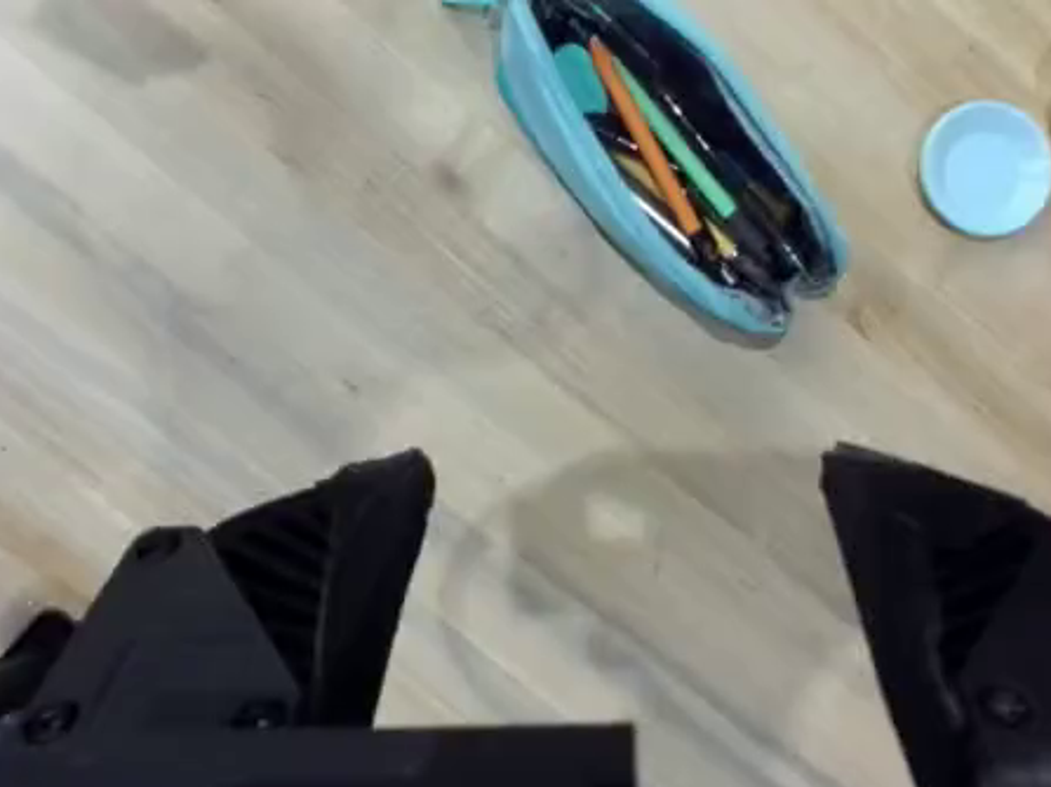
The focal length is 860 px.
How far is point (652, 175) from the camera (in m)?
0.465
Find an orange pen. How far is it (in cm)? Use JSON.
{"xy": [603, 59], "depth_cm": 45.5}
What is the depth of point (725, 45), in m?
0.505
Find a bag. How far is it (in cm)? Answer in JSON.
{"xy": [760, 254], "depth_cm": 47.1}
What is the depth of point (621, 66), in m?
0.459
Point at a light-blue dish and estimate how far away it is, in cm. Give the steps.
Location: (983, 153)
Edge pixels: (987, 102), (987, 236)
Size in pixels = 236 − 102 = 134 px
Real size ≈ 7.9 cm
Distance = focal length × real size ÷ size in pixels = 860 × 7.9 ÷ 134 = 50.7 cm
